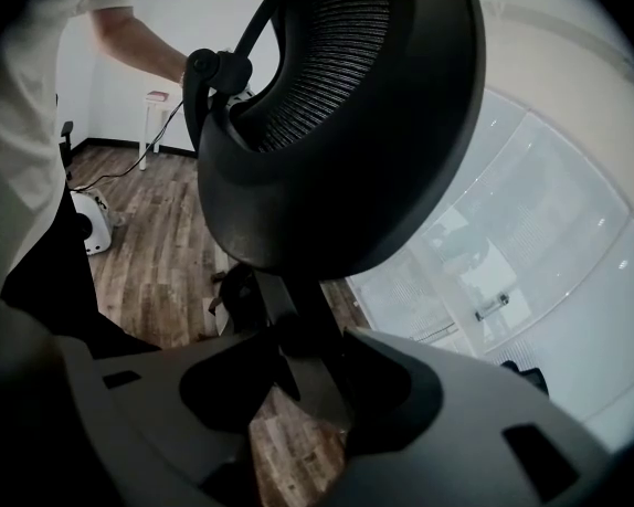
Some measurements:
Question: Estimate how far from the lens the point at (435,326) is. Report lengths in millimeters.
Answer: Around 1164 mm.

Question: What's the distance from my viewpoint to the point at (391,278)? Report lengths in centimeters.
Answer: Around 156.9 cm.

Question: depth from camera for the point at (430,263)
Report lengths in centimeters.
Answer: Around 124.0 cm.

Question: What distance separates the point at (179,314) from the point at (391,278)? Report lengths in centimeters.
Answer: Around 177.2 cm.

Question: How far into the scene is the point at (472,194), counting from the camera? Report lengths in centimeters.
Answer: Around 97.8 cm.

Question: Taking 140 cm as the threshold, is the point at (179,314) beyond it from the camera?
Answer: No.

